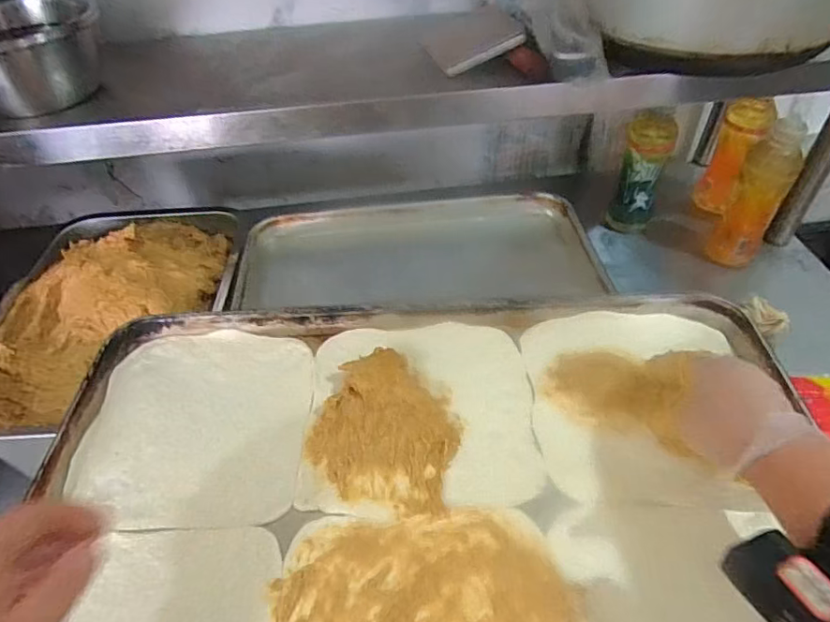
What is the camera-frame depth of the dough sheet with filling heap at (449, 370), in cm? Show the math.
Edges: (298, 472), (545, 472)
Real span across the view ~ 21.1 cm
Span in the image = 545 - 298 = 247 px
Focal length ~ 540 px
Distance = focal length * real span / span in the image = 540 * 21.1 / 247 = 46.1 cm
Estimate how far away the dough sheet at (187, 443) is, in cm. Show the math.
Edges: (71, 459), (300, 459)
Real span across the view ~ 20.0 cm
Span in the image = 300 - 71 = 229 px
Distance = focal length * real span / span in the image = 540 * 20.0 / 229 = 47.2 cm
